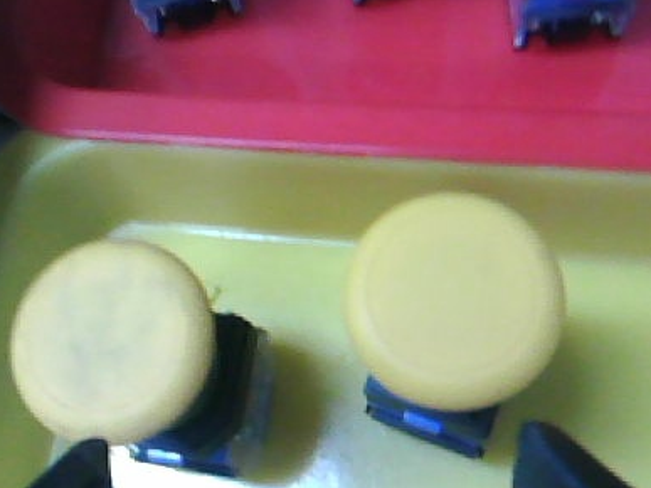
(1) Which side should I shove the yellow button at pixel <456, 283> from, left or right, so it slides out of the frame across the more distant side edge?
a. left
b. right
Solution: b
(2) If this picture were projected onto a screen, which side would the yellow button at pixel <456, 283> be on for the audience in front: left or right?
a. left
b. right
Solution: b
